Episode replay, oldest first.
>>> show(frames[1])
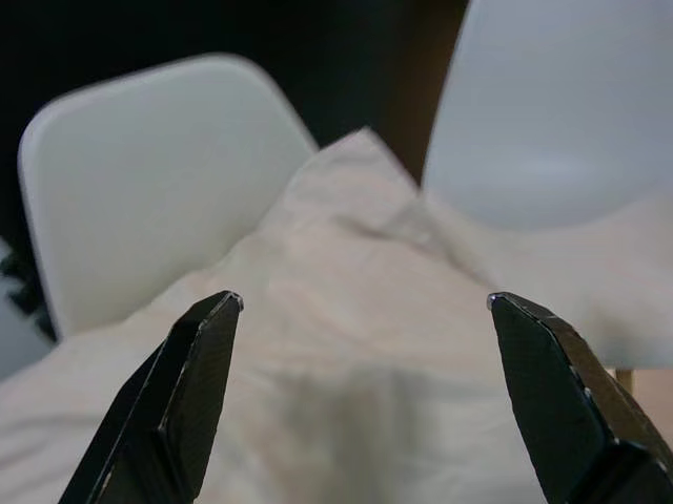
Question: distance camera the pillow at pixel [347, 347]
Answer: Approximately 0.370 m.

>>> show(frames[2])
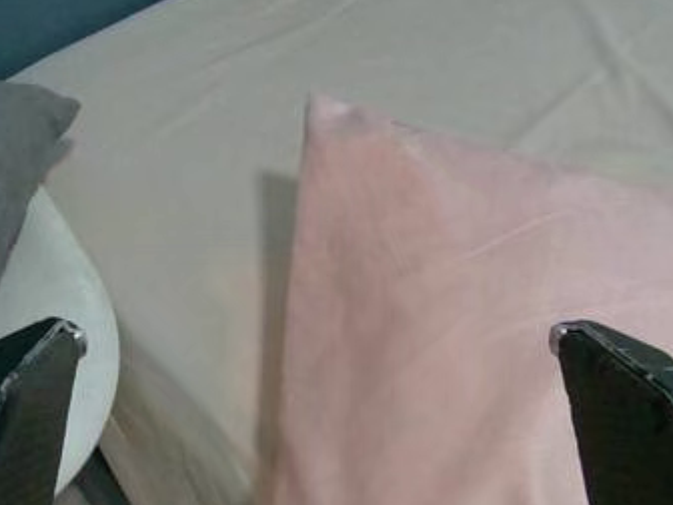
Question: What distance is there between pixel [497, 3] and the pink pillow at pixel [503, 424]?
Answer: Approximately 0.671 m.

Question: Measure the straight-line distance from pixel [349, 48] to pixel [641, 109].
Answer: Approximately 0.291 m.

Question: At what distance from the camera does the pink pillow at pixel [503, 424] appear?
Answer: Approximately 0.386 m.

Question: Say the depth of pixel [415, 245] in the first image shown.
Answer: Approximately 0.448 m.

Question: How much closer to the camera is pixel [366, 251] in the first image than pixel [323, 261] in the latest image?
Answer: 0.089 m.

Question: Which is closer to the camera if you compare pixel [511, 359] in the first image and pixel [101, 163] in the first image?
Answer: Pixel [511, 359] in the first image.

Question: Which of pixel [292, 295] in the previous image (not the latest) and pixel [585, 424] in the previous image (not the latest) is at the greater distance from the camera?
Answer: Pixel [292, 295] in the previous image (not the latest).

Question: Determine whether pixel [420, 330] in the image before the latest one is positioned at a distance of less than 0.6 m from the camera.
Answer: Yes.

